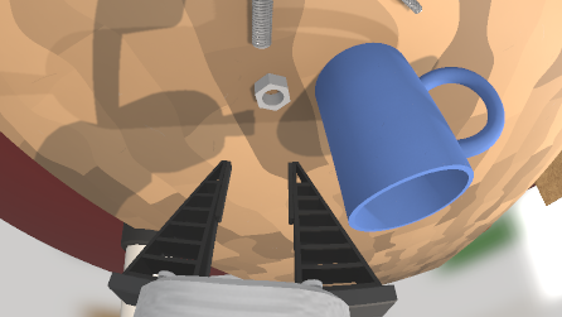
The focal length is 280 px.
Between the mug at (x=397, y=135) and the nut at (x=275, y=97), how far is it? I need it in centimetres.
around 8.4 cm
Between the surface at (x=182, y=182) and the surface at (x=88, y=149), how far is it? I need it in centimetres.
around 9.0 cm
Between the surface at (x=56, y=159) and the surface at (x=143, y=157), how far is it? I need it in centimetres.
around 9.5 cm
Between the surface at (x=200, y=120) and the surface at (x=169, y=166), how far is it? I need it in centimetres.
around 6.5 cm
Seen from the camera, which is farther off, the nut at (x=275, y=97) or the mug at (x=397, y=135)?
the nut
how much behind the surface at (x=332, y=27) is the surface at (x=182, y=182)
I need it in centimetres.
around 11.0 cm
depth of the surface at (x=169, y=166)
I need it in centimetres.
around 22.2 cm
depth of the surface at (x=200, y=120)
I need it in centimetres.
around 18.3 cm
